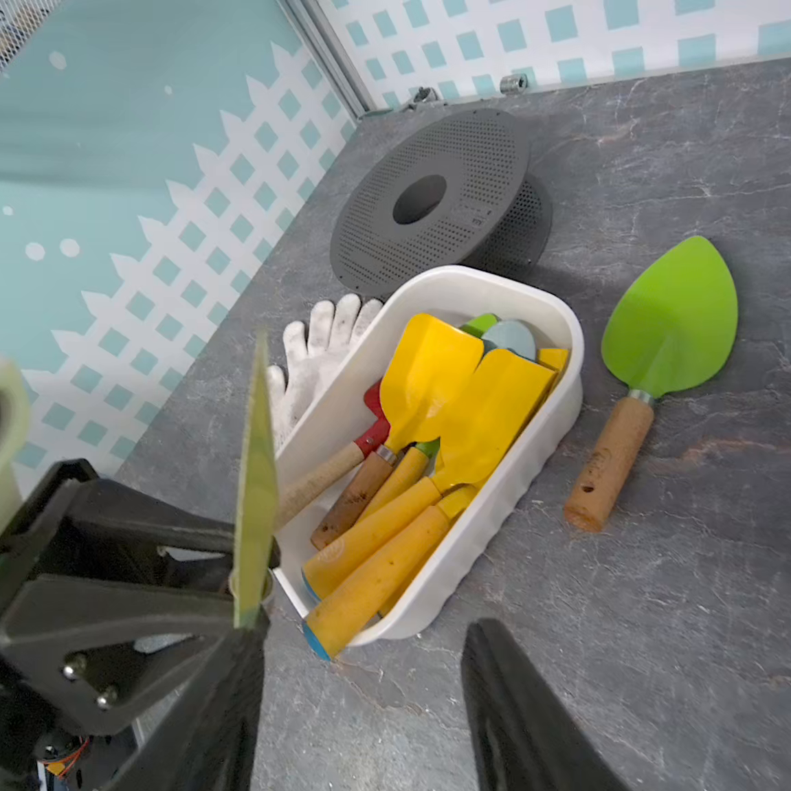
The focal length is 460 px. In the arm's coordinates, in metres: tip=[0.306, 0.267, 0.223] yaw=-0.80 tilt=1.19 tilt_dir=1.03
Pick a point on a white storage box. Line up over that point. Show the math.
White storage box: pixel (457, 293)
Going straight down, the gripper lands at: (589, 734)
Error right in the picture ≈ -0.012 m
Error up in the picture ≈ 0.264 m
Picture right, in the arm's axes = (cos(yaw), sin(yaw)) = (cos(-0.80), sin(-0.80)) = (0.697, -0.717)
Picture up, in the arm's axes = (-sin(yaw), cos(yaw)) = (0.717, 0.697)
Move = error right * picture right + error up * picture up = -0.012 * (0.697, -0.717) + 0.264 * (0.717, 0.697) = (0.181, 0.193) m
Goal = tip + move = (0.306, 0.267) + (0.181, 0.193) = (0.487, 0.460) m
Distance to move = sqrt(0.181^2 + 0.193^2) = 0.265 m
Lined up already (within 0.02 m)? 0.265 >= 0.02, so no
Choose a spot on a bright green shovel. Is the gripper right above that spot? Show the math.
Bright green shovel: pixel (668, 339)
Going straight down, the gripper lands at: (589, 734)
Error right in the picture ≈ 0.106 m
Error up in the picture ≈ 0.195 m
Picture right, in the arm's axes = (cos(yaw), sin(yaw)) = (cos(-0.80), sin(-0.80)) = (0.697, -0.717)
Picture up, in the arm's axes = (-sin(yaw), cos(yaw)) = (0.717, 0.697)
Move = error right * picture right + error up * picture up = 0.106 * (0.697, -0.717) + 0.195 * (0.717, 0.697) = (0.214, 0.060) m
Goal = tip + move = (0.306, 0.267) + (0.214, 0.060) = (0.520, 0.327) m
Distance to move = sqrt(0.214^2 + 0.060^2) = 0.222 m
Lined up (within 0.02 m)? 0.222 >= 0.02, so no
